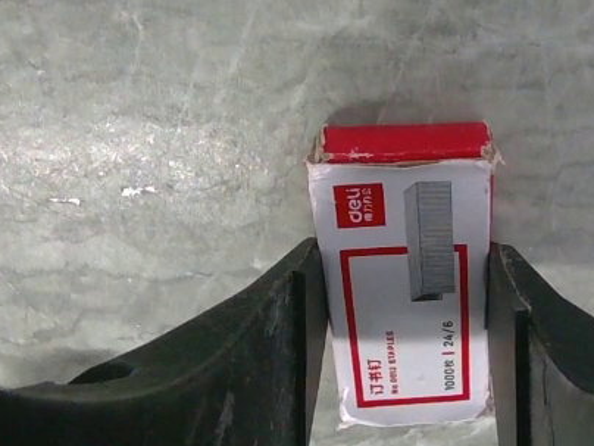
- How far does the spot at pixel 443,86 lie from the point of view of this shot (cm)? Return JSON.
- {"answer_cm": 13.1}
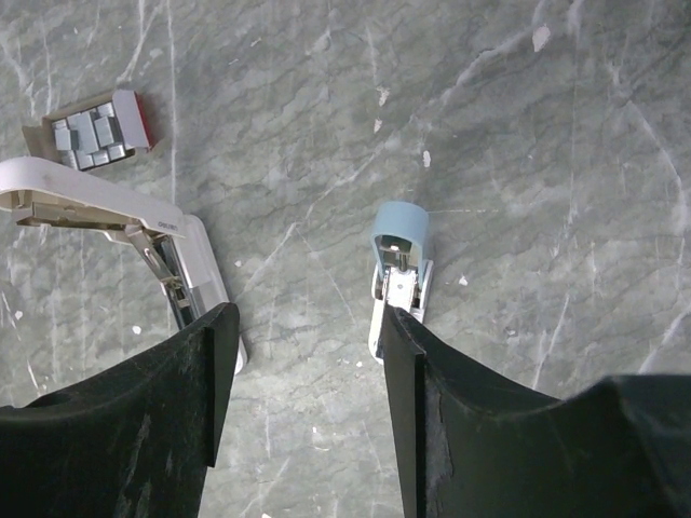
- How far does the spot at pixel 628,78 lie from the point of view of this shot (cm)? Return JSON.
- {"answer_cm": 21.6}
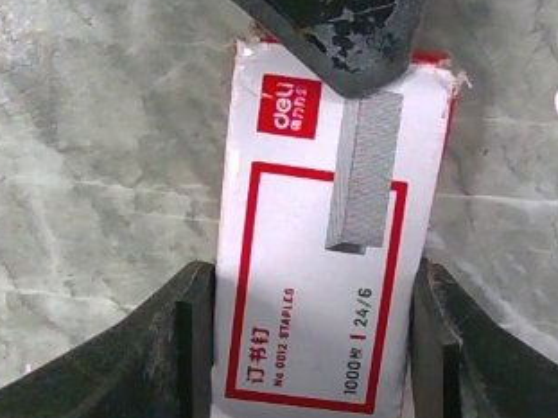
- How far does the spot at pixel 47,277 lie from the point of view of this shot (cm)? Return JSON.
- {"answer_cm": 15.9}
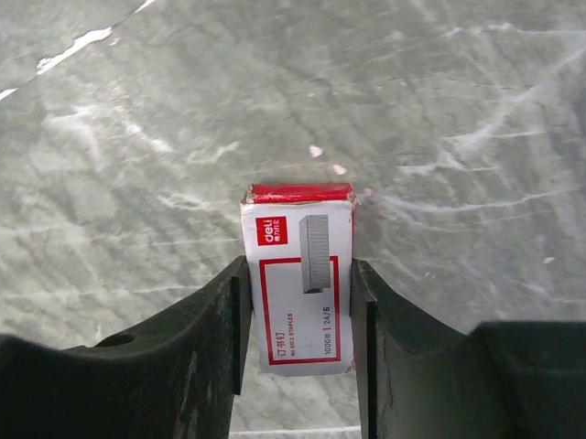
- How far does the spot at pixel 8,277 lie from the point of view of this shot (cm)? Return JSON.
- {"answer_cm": 17.0}
